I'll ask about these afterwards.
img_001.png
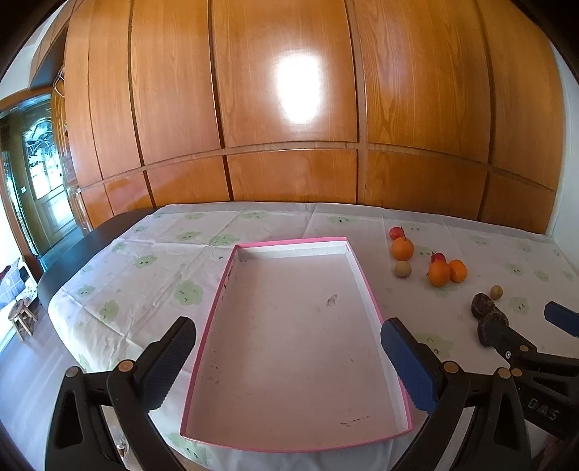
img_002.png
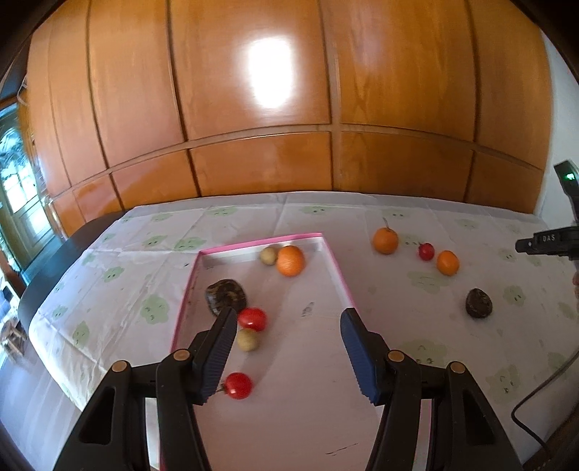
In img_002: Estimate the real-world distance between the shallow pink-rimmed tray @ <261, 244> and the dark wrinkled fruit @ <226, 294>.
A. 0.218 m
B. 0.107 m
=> B.
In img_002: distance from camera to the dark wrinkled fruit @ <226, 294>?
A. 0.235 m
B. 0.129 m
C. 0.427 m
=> A.
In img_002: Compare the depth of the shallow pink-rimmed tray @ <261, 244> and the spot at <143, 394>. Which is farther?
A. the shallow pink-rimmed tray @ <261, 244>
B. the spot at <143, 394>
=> A.
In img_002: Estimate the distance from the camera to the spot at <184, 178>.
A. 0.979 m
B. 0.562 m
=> B.
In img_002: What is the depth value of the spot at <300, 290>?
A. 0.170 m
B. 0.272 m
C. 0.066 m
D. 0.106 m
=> B.
